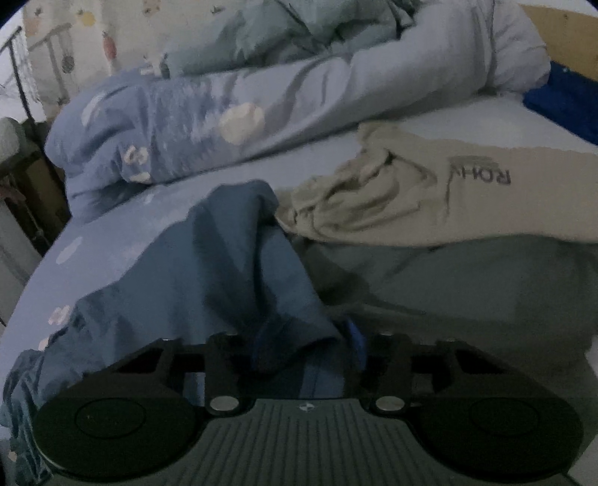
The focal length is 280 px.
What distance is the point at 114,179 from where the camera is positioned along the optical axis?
0.445 metres

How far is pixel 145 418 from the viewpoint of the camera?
0.048 meters

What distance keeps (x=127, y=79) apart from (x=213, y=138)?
1.113 ft

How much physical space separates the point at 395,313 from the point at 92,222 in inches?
25.35

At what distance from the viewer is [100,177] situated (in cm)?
43.8

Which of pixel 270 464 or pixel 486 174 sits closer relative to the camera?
pixel 270 464

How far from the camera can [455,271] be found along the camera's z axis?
0.505 feet

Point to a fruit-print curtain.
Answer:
(93, 40)

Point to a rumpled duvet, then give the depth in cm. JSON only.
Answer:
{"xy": [261, 93], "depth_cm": 40.3}

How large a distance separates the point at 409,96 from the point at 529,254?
415 millimetres

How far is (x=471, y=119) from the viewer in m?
0.439

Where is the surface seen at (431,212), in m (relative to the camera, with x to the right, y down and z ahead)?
(0.093, -0.030, 0.195)

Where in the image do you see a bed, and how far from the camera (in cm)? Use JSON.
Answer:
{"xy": [325, 164], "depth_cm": 37.9}

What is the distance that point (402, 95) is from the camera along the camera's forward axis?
426 millimetres

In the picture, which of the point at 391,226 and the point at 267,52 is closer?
the point at 391,226

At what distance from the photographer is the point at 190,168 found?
449 millimetres

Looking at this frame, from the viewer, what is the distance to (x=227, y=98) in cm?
40.8

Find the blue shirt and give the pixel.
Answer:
(209,269)

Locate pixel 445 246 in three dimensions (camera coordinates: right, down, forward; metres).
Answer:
(0.092, -0.004, 0.171)

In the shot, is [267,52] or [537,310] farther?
[267,52]

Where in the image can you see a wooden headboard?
(561,18)

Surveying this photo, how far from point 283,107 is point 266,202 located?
0.255m
